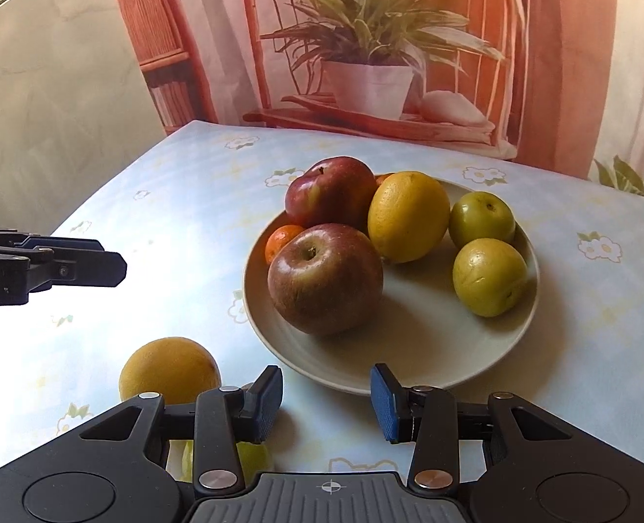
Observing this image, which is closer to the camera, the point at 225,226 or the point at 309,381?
the point at 309,381

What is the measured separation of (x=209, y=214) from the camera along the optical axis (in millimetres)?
357

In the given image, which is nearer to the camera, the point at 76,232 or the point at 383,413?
the point at 383,413

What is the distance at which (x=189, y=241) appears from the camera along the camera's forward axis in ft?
1.081

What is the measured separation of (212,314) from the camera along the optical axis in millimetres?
262

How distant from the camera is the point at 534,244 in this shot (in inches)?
10.18

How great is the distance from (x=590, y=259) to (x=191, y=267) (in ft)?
1.099

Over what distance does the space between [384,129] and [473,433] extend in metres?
0.498

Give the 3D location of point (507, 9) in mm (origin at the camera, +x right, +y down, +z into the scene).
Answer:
(211, -299, 309)

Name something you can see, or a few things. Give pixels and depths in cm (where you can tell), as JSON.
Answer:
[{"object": "small tangerine", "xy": [281, 241]}, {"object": "loose orange", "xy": [170, 370], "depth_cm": 17.1}, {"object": "grey wall", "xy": [40, 130], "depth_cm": 74.6}, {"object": "green fruit", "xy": [251, 456]}, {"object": "beige plate", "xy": [422, 361], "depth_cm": 20.3}]

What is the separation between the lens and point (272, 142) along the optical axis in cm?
45.3

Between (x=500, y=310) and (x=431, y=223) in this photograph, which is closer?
(x=500, y=310)

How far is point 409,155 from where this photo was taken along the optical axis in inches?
15.03

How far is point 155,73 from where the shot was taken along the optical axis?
0.645 metres

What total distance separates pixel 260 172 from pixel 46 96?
0.823 meters

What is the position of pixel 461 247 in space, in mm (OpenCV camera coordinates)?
(93, -11, 234)

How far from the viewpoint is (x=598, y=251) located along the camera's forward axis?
24.1 cm

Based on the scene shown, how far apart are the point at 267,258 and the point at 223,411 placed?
17.6cm
